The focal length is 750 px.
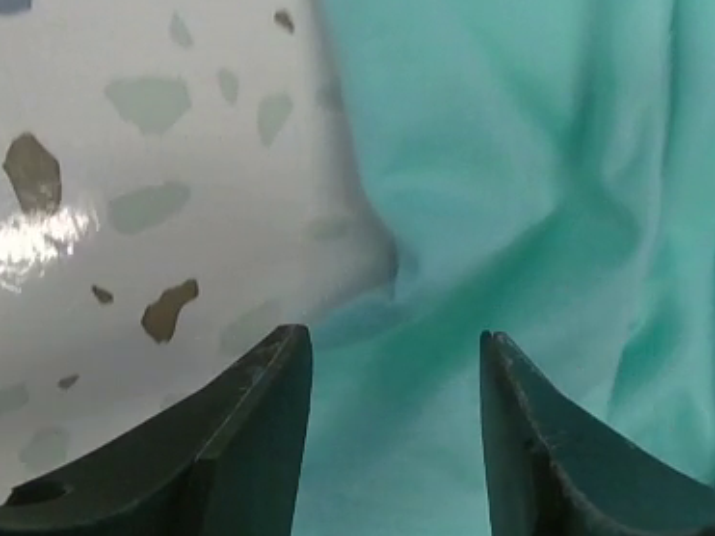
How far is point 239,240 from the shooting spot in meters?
0.204

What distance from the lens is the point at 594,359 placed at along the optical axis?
20.7 centimetres

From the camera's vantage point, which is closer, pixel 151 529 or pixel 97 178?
pixel 151 529

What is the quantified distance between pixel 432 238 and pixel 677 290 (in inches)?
3.14

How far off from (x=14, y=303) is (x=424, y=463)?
115mm

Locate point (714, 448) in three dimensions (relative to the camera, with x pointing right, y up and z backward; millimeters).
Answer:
(108, -55, -220)

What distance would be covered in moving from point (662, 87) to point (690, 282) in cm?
6.0

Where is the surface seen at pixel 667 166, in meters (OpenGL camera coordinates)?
(0.093, 0.030, -0.215)

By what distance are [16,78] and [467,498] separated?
15.9cm

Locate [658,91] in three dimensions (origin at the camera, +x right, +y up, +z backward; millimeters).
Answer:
(82, 48, -196)

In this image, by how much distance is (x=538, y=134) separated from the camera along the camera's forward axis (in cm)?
20.5

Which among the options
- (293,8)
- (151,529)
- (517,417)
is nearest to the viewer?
(151,529)

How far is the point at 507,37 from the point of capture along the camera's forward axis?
19.9 centimetres

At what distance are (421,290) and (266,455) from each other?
0.101m

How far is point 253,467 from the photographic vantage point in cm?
9.9

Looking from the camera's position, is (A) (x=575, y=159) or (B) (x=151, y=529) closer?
(B) (x=151, y=529)

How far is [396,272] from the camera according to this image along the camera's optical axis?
202 millimetres

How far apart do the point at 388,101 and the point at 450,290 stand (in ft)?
0.174

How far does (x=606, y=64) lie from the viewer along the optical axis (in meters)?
0.201

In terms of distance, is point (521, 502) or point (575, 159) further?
point (575, 159)

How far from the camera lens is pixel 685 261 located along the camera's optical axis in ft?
0.713

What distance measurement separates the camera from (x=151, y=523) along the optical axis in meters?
0.066

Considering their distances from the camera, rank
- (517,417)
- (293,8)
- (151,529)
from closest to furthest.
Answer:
(151,529), (517,417), (293,8)
